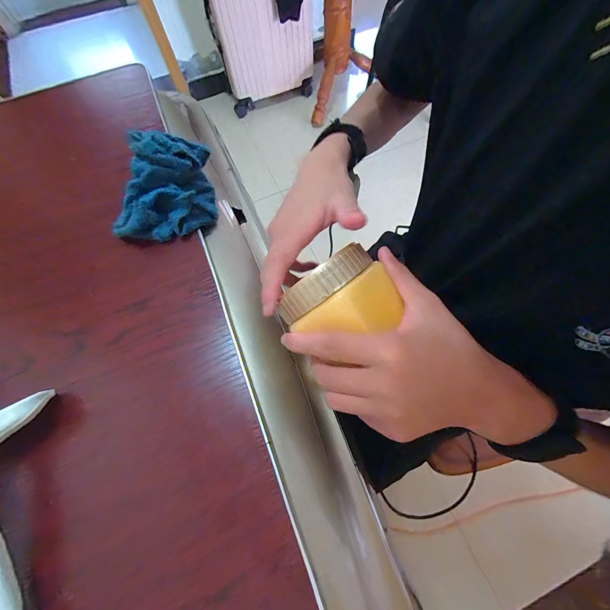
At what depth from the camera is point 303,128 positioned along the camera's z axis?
188.8 centimetres

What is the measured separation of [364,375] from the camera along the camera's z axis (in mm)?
196

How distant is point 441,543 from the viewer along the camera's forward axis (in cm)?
85.1

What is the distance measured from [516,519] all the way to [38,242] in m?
1.319

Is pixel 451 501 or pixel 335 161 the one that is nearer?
pixel 335 161

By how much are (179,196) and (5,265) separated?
21.3 cm

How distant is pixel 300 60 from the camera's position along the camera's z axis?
1.461 meters

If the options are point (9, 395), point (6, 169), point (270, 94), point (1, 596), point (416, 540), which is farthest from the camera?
point (270, 94)

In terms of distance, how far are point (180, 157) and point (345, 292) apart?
9.40 inches

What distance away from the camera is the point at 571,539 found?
2.819 ft

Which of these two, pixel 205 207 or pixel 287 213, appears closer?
pixel 287 213

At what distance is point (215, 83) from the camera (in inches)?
64.09

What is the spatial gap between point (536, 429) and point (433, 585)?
934 mm

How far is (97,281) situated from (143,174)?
4.91 inches

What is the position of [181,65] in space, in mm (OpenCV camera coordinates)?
(-650, -1264, 1534)

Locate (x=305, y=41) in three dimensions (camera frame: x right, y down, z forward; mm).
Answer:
(4, -1282, 1407)

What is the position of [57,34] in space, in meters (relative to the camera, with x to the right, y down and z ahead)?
(-1.554, -1.705, 1.845)

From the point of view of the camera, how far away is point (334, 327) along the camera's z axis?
20.1 cm

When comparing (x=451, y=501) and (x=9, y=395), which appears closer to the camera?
(x=9, y=395)

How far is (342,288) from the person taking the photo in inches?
8.28

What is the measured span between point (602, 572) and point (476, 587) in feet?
1.382

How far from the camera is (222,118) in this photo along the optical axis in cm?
159.0

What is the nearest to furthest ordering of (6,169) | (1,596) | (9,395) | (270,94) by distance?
1. (1,596)
2. (9,395)
3. (6,169)
4. (270,94)
